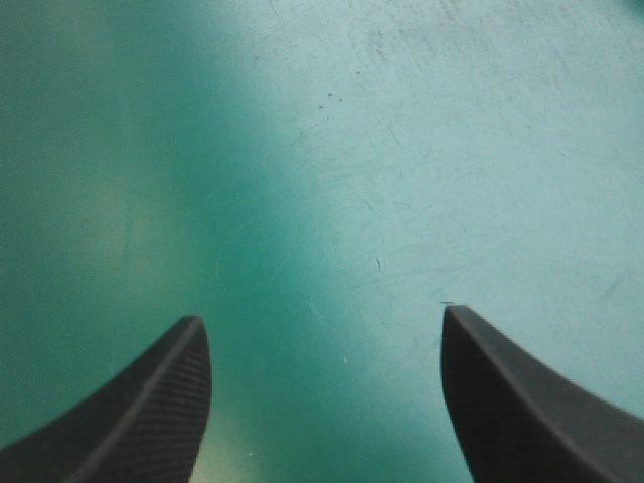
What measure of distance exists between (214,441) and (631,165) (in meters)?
0.329

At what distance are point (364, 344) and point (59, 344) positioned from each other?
21.4 cm

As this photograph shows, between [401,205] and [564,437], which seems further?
[401,205]

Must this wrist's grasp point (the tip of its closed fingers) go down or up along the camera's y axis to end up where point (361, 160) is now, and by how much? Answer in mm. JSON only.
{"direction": "up", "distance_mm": 74}

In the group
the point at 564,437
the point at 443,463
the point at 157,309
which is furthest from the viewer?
the point at 157,309

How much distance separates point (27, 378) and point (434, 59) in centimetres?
38.2

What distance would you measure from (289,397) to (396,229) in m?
0.133

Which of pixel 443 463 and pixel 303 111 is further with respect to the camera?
pixel 303 111

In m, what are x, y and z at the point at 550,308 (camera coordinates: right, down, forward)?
(0.146, 0.058, 0.314)

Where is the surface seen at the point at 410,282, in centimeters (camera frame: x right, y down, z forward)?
(6.2, 4.4, 33.4)

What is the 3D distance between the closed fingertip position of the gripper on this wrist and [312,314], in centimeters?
21.8

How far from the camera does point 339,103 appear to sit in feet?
1.310

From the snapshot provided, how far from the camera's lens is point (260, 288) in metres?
0.348

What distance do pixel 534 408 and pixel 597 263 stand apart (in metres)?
0.286

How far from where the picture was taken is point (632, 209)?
330 millimetres

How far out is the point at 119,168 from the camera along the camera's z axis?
15.98 inches

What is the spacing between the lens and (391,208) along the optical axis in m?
0.357

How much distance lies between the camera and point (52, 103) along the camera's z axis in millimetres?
445

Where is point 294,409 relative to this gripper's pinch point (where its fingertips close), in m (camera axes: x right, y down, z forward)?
(-0.016, 0.090, 0.194)

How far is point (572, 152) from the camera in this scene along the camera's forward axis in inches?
13.87

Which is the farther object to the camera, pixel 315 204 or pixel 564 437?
pixel 315 204

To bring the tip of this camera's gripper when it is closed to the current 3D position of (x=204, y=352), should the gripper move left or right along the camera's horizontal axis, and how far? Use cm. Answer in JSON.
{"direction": "left", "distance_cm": 2.7}

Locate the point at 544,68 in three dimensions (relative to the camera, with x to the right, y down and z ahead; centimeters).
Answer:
(17.2, -11.3, 38.2)

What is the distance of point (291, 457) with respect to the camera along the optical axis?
0.304 metres

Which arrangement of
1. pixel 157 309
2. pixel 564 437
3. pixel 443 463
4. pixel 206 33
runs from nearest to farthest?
pixel 564 437 < pixel 443 463 < pixel 157 309 < pixel 206 33

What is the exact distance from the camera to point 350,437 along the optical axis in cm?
30.3

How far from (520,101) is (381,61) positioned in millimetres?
112
